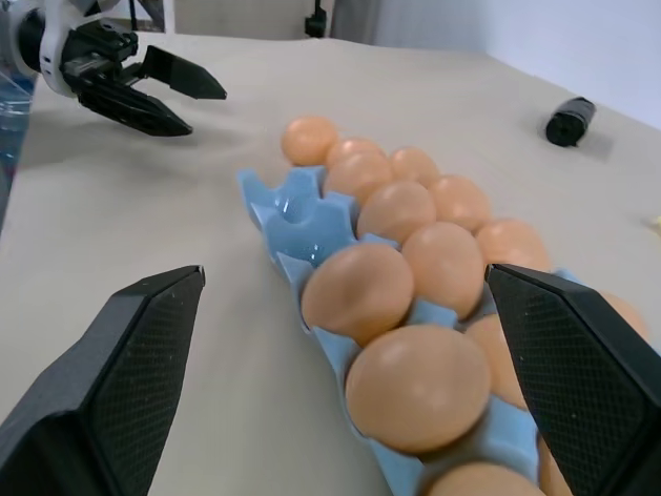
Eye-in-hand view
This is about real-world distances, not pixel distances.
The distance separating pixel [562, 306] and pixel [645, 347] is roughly 13 mm.
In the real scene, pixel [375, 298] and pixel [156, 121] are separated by 241 mm, point to point.
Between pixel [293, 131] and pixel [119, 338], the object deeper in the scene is pixel [293, 131].
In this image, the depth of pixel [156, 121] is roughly 315 mm.
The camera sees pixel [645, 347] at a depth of 64 mm.
